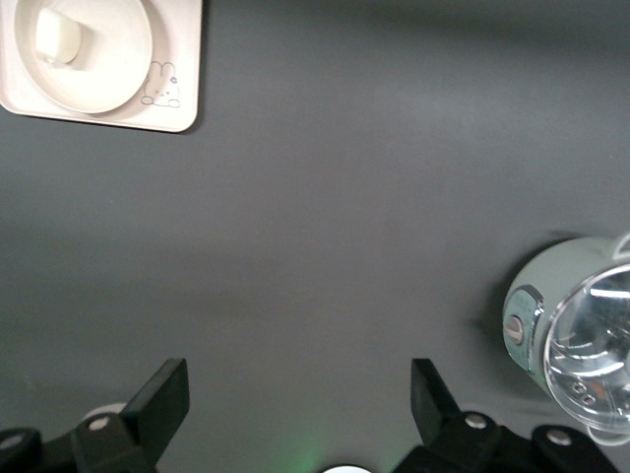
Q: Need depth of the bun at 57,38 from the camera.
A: 51.8 centimeters
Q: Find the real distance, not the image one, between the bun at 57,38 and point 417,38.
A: 50.2 centimeters
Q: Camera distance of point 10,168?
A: 60.0 centimeters
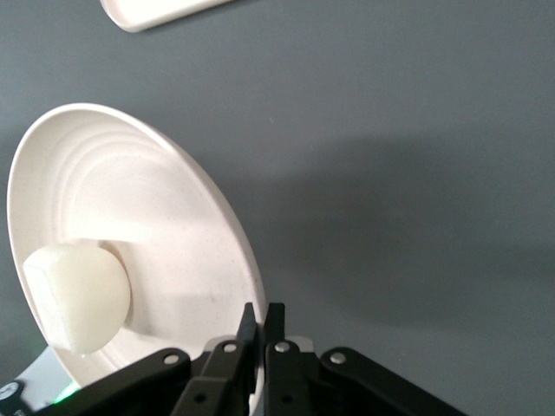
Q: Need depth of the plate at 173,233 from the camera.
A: 17.7 centimeters
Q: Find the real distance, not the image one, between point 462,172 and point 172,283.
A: 27.2 centimeters
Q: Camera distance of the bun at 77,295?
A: 18.2 centimeters
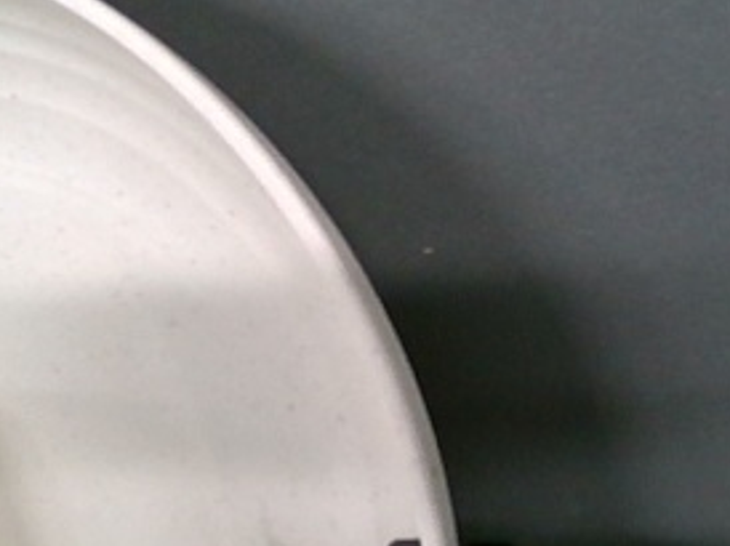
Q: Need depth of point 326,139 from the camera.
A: 16.9 centimeters
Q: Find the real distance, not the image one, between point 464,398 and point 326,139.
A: 4.8 centimeters
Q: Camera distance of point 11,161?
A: 17.3 centimeters
